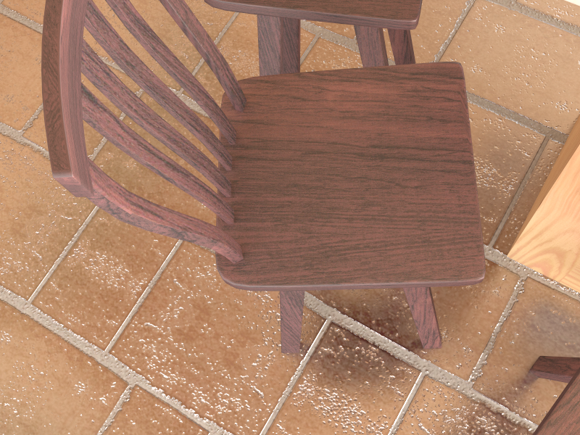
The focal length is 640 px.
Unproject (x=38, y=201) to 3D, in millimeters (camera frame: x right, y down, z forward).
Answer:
(-806, -50, 2092)

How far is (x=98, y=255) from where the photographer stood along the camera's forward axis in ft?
6.56

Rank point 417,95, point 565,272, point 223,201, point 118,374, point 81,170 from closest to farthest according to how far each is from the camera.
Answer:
point 81,170
point 223,201
point 417,95
point 565,272
point 118,374

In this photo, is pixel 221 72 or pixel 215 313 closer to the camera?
pixel 221 72

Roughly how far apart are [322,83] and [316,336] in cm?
91

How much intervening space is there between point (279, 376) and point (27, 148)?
3.74 ft

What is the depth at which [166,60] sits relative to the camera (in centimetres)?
89

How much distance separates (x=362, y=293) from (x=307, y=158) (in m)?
0.86

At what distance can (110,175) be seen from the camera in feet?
6.86

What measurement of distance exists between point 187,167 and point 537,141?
110cm

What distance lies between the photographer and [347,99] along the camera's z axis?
1.11 metres

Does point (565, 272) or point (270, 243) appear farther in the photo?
point (565, 272)

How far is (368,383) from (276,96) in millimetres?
955

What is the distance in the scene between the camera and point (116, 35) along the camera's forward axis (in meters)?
0.78

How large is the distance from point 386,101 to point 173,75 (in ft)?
1.23

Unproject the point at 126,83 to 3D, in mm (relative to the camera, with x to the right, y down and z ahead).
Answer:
(-554, -453, 2207)

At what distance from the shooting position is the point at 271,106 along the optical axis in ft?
3.67

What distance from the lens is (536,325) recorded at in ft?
5.76

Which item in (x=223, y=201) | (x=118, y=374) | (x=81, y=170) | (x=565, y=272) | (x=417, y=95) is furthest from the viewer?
(x=118, y=374)

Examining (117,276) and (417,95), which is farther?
(117,276)

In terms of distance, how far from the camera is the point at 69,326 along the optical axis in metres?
1.93

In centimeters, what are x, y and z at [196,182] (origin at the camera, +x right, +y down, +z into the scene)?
(-13, -5, 93)

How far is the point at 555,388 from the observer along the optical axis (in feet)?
5.56
